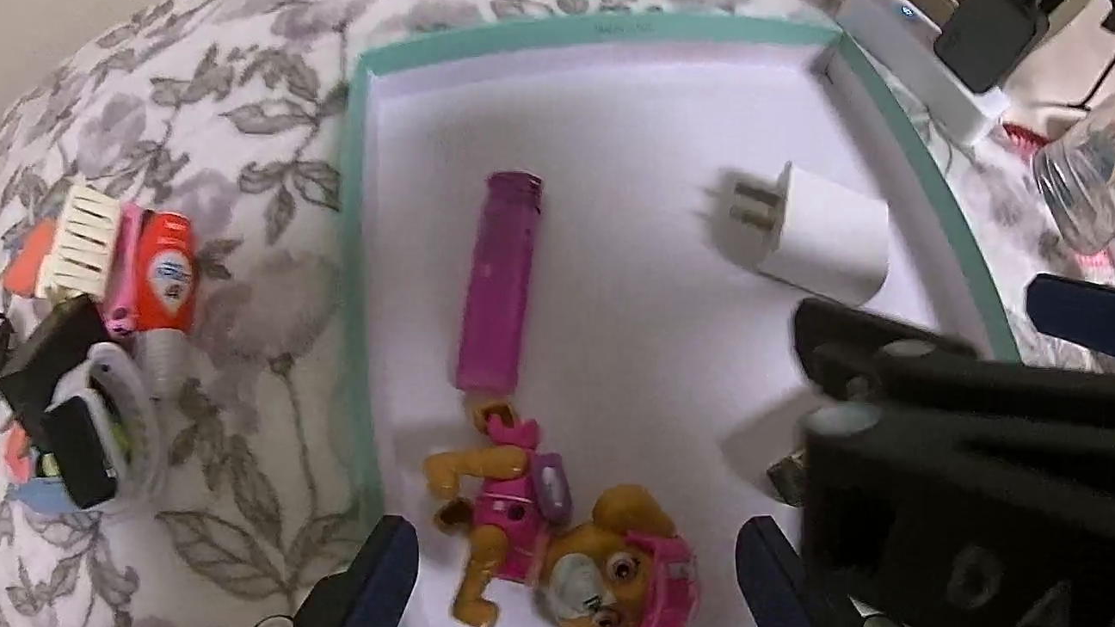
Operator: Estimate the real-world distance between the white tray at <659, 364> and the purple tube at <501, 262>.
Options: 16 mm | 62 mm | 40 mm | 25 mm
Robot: 62 mm
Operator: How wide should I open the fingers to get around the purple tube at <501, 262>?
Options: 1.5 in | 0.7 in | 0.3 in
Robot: 0.7 in
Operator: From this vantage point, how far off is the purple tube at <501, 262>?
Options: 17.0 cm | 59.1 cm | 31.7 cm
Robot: 17.0 cm
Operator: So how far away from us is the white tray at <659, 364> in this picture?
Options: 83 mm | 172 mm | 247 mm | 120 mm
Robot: 172 mm
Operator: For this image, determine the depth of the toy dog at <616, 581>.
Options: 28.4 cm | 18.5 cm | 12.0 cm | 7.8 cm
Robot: 12.0 cm
